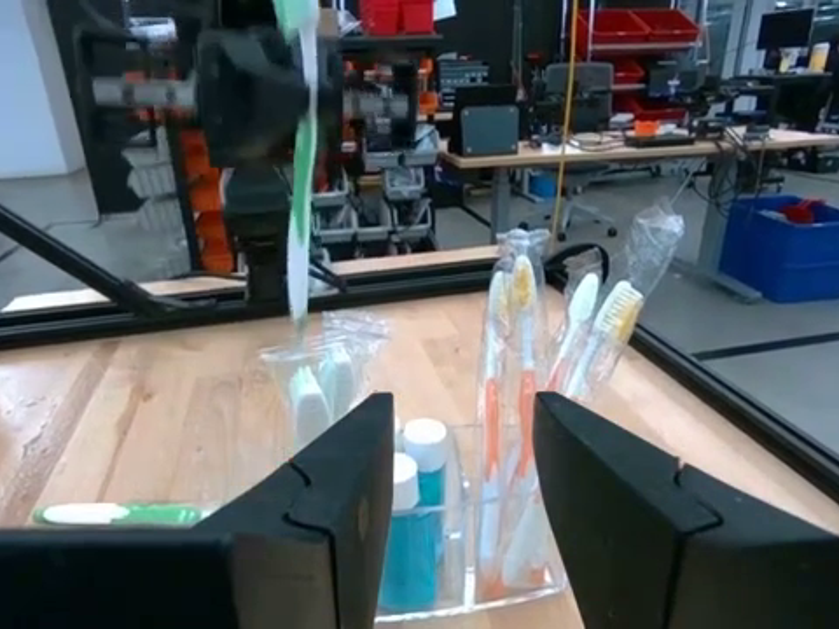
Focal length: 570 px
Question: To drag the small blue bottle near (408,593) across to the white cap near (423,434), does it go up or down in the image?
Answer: up

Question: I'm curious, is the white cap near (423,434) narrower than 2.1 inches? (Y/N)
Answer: Y

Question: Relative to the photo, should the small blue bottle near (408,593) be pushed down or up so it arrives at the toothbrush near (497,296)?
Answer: up

